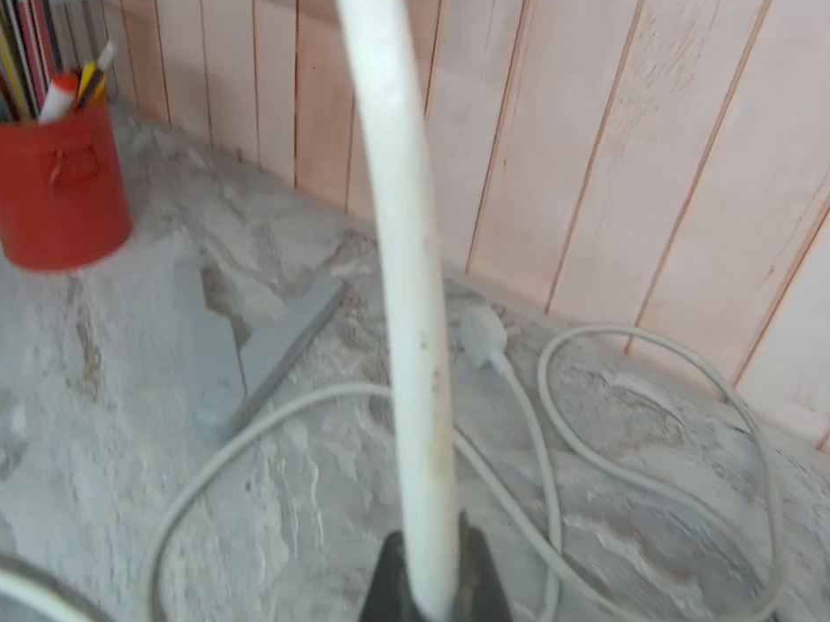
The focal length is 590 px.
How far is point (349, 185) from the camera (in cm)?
56.2
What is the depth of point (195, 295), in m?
0.402
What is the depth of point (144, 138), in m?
0.603
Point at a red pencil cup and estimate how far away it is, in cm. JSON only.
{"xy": [50, 175], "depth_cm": 40.7}
